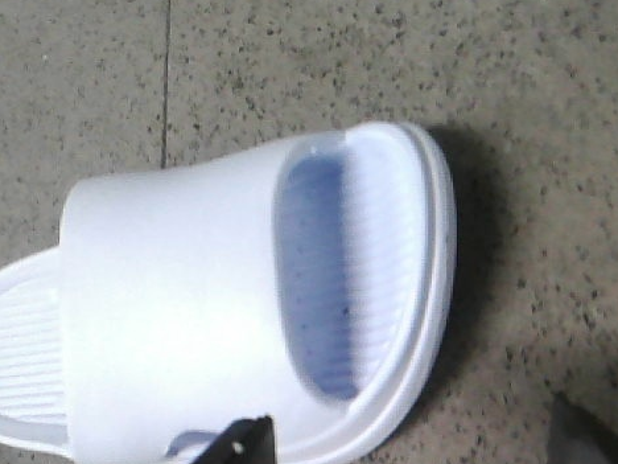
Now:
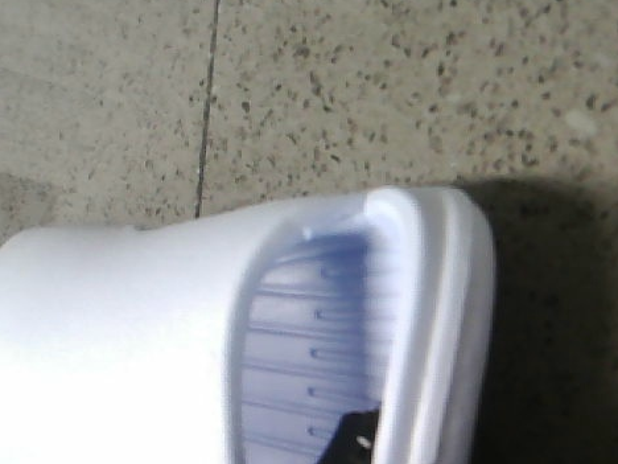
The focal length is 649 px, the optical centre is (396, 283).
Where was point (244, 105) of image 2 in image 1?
[196, 128]
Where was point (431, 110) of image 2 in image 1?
[331, 108]
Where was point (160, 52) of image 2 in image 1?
[119, 105]
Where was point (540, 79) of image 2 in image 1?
[394, 81]
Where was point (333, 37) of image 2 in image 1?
[260, 77]
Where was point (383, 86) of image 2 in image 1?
[299, 100]
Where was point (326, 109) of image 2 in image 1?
[260, 119]
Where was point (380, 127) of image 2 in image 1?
[300, 123]
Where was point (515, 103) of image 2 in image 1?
[381, 96]
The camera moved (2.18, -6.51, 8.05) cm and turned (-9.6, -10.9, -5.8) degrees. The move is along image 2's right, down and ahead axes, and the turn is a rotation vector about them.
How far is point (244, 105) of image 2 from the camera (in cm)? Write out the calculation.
Same point in image 1: (196, 128)
Lens distortion: small
Corrected for the turn = (196, 128) rotated by (9.6, 10.9, 5.8) degrees = (340, 1)
Parallax in y = 1 - 105 = -104 px
Pixels from centre = 1 - 283 = -282 px
Depth = (focal length * move down - pixels from centre * move ahead) / parallax = (649 * (-6.51) - (-282) * 8.05) / (-104) = (-4224.99 - (-2270.1)) / (-104) = -1954.89 / (-104) = 18.8 cm
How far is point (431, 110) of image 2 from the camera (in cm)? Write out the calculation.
Same point in image 1: (331, 108)
Lens distortion: small
Corrected for the turn = (331, 108) rotated by (9.6, 10.9, 5.8) degrees = (480, -16)
Parallax in y = -16 - 110 = -126 px
Pixels from centre = -16 - 283 = -299 px
Depth = (focal length * move down - pixels from centre * move ahead) / parallax = (649 * (-6.51) - (-299) * 8.05) / (-126) = (-4224.99 - (-2406.95)) / (-126) = -1818.04 / (-126) = 14.4 cm
